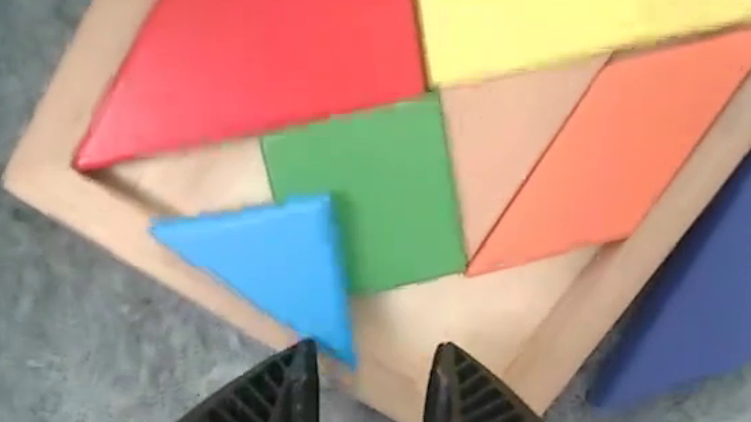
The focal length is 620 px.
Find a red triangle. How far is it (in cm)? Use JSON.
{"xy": [285, 35], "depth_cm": 11.6}
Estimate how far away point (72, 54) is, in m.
0.115
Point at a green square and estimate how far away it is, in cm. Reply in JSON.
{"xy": [365, 190], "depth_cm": 12.5}
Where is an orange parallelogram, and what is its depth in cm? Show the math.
Location: (624, 144)
Opposite edges: (569, 115), (667, 186)
Span in pixels = sqrt((667 - 569)**2 + (186 - 115)**2) = 121 px
True span ~ 2.6 cm
Distance = focal length * true span / span in pixels = 620 * 2.6 / 121 = 13.3 cm
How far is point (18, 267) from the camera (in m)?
0.133
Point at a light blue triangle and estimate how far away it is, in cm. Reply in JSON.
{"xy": [272, 259], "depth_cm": 12.2}
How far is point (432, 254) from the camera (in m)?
0.130
